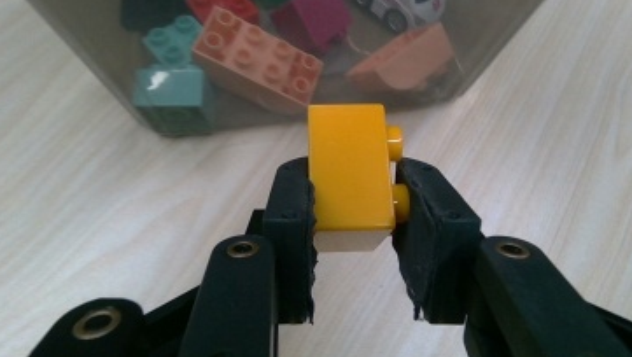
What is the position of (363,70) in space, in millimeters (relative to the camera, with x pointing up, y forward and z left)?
(51, 180, -23)

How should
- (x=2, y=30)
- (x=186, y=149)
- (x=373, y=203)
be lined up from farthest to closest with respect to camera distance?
1. (x=2, y=30)
2. (x=186, y=149)
3. (x=373, y=203)

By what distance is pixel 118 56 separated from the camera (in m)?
0.15

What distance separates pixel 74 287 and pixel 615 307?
0.836 ft

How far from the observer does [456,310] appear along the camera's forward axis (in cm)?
7.9

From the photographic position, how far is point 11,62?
0.23 meters

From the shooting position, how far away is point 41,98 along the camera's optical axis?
216mm

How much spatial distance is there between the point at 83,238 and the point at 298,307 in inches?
5.93

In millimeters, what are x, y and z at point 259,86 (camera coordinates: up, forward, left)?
(43, 178, 26)

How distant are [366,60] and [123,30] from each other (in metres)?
0.10

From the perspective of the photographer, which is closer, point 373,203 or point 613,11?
point 373,203

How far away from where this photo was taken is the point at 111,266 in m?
0.18

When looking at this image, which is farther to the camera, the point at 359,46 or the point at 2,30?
the point at 2,30

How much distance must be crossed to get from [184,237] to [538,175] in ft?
0.63

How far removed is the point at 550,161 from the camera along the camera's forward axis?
0.699ft

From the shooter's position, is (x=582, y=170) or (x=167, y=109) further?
(x=582, y=170)

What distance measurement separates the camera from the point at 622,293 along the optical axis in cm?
18.4

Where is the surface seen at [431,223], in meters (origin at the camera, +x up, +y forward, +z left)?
(-0.009, 0.076, -0.023)

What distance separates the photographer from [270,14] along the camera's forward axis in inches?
5.42

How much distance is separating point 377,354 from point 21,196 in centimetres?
18.9

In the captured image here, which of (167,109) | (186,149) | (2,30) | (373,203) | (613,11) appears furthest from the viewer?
(613,11)

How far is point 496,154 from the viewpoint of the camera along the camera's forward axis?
0.21 m

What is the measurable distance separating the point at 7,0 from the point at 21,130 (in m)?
0.11
